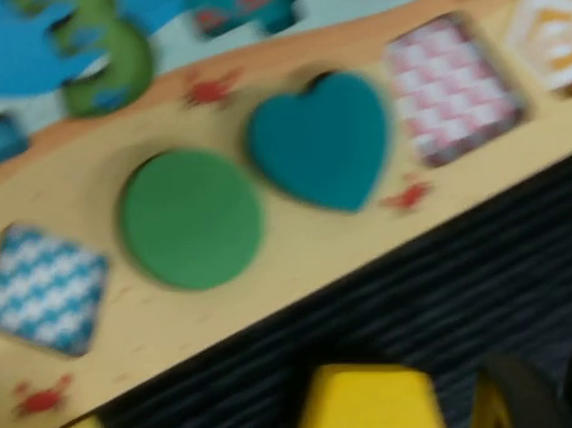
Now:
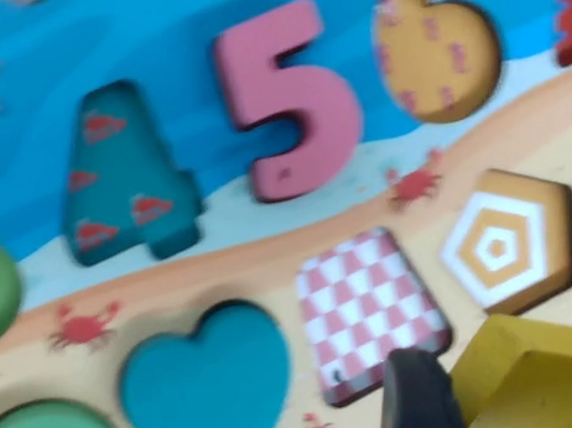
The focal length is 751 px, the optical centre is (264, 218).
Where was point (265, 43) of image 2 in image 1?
out of view
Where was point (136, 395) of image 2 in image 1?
[261, 142]
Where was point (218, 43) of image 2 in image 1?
out of view
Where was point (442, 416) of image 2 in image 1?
on the gripper
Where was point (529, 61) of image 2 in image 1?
out of view
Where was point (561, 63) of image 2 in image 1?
out of view
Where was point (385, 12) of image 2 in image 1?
out of view
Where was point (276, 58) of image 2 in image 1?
out of view
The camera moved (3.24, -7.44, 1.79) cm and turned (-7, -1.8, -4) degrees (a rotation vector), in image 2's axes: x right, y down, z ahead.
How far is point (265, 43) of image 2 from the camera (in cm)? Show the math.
Same point in image 1: out of view, so can't triangulate
Depth ≈ 15.5 cm
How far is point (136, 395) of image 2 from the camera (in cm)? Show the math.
Same point in image 1: (261, 142)
Lens distortion: small
With the camera's turn undone = (261, 142) rotated by (7, 1.8, 4) degrees = (293, 48)
Parallax in y = 48 − 395 = -347 px
Pixels from centre = 48 − 218 = -170 px
Depth = (focal length × move down − pixels from centre × move ahead) ÷ parallax = (751 × (-7.44) − (-170) × 1.79) ÷ (-347) = (-5587.44 − (-304.3)) ÷ (-347) = -5283.14 ÷ (-347) = 15.2 cm
